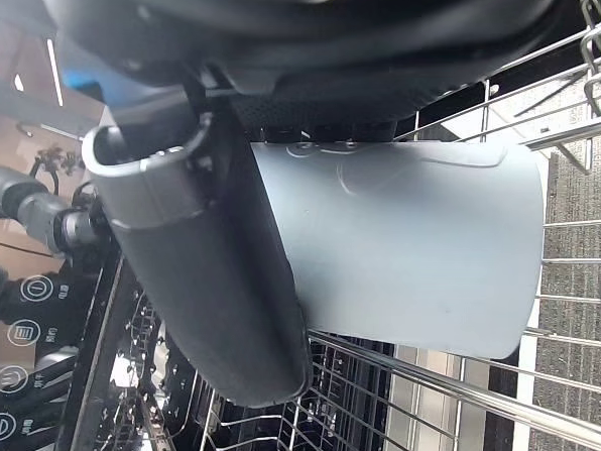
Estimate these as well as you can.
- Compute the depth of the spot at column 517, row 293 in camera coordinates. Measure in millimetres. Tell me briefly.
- The depth is 80 mm.
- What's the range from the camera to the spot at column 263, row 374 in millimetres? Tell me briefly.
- About 90 mm from the camera.
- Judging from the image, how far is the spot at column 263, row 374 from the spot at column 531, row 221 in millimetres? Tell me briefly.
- My estimate is 87 mm.
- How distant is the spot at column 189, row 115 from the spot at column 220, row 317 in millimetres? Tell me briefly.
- Straight line: 44 mm.
